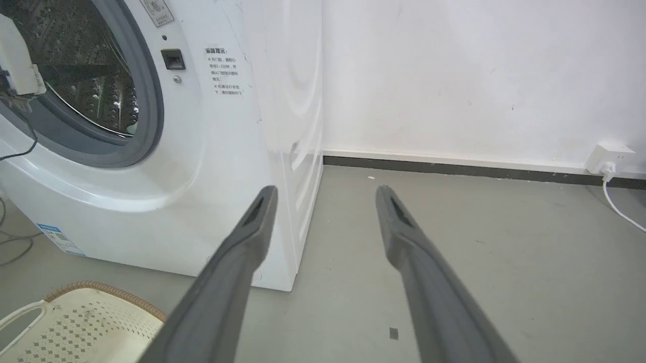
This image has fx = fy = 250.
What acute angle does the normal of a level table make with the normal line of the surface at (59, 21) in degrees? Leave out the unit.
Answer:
40
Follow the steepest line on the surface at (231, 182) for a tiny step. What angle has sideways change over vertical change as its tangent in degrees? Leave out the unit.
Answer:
1
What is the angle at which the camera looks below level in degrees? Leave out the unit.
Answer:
40
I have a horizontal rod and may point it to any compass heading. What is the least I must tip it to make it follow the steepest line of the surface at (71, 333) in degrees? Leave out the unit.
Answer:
85
